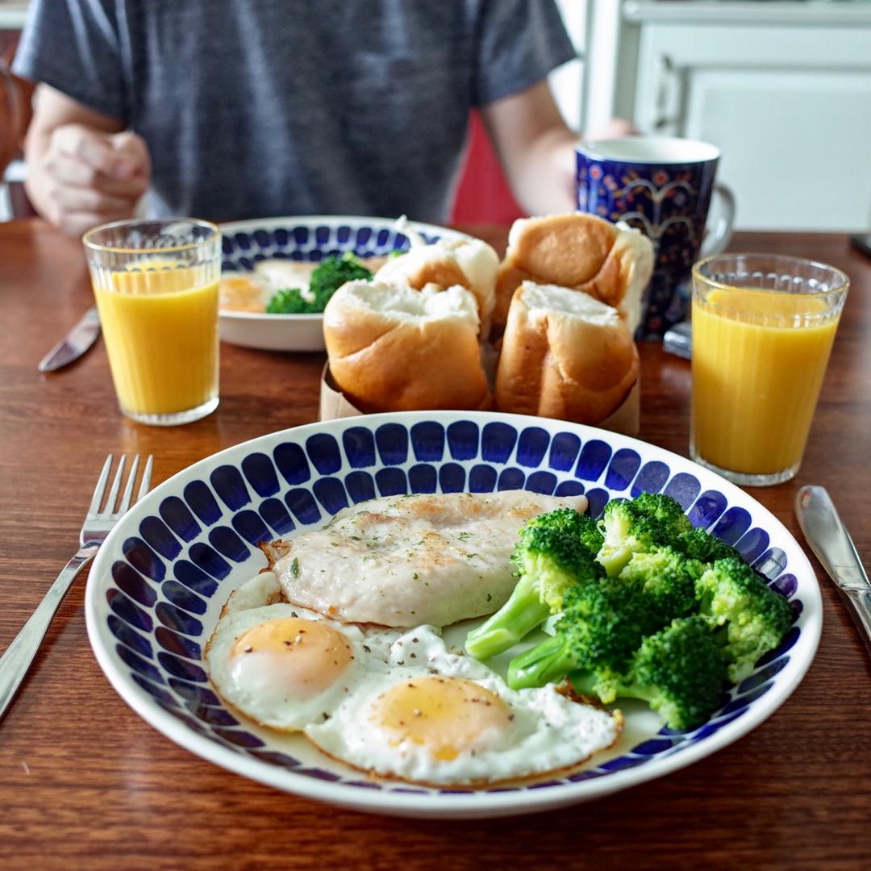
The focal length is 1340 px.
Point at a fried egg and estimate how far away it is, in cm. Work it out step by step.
Position in the image: (458, 720)
Edge pixels: (312, 723), (618, 733)
Size in pixels = √((618 − 312)² + (733 − 723)²) = 306 px
Actual size ≈ 9.6 cm
Depth = focal length × actual size ÷ size in pixels = 1340 × 9.6 ÷ 306 = 42.0 cm
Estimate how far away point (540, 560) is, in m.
0.466
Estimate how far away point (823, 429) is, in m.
0.637
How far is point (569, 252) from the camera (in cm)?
63.0
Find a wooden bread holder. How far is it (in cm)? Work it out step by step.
Position in the image: (344, 407)
Edge pixels: (320, 397), (639, 415)
Size in pixels = √((639 − 320)² + (415 − 397)²) = 320 px
Actual size ≈ 14.3 cm
Depth = focal length × actual size ÷ size in pixels = 1340 × 14.3 ÷ 320 = 59.9 cm
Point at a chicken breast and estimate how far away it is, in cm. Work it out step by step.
Position in the image: (410, 556)
Edge pixels: (282, 581), (585, 506)
Size in pixels = √((585 − 282)² + (581 − 506)²) = 312 px
Actual size ≈ 11.6 cm
Depth = focal length × actual size ÷ size in pixels = 1340 × 11.6 ÷ 312 = 49.8 cm
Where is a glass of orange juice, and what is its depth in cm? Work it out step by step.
Position in the image: (760, 360)
Edge pixels: (740, 482), (775, 254)
Size in pixels = √((775 − 740)² + (482 − 254)²) = 231 px
Actual size ≈ 10.0 cm
Depth = focal length × actual size ÷ size in pixels = 1340 × 10.0 ÷ 231 = 58.0 cm
